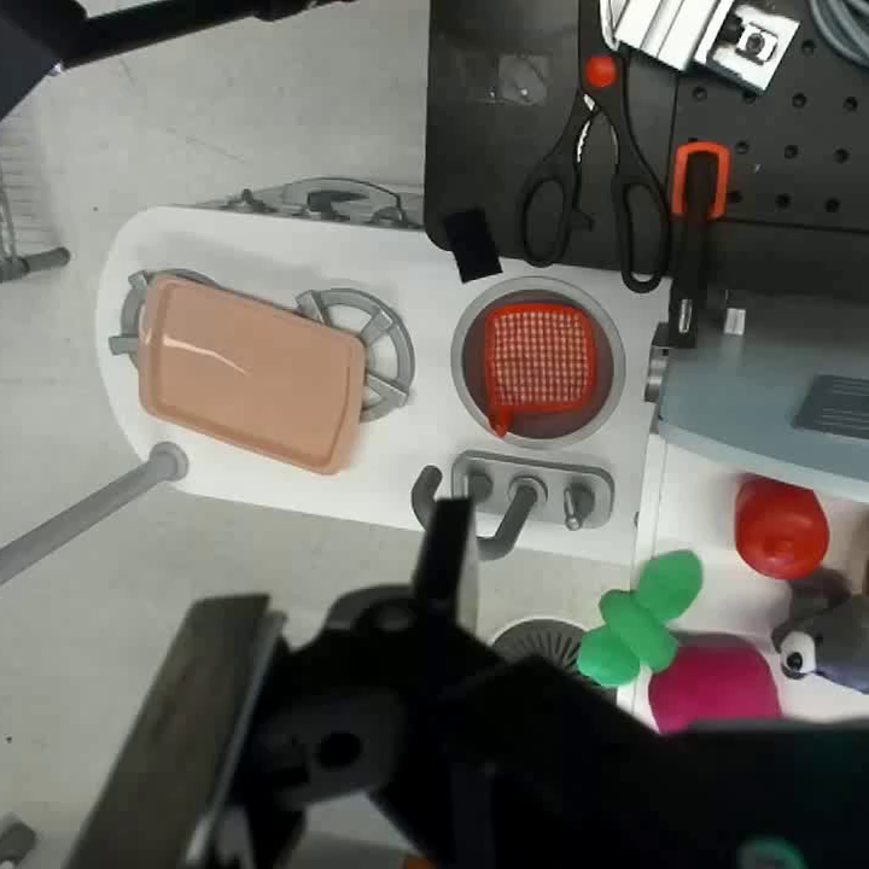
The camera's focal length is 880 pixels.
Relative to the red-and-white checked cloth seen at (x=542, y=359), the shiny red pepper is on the right in the image.
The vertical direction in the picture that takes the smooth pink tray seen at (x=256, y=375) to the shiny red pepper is down.
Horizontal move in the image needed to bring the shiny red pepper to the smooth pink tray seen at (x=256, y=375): left.
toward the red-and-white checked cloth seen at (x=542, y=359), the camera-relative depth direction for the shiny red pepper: farther
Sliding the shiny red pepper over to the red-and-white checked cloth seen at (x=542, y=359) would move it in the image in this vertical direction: up.
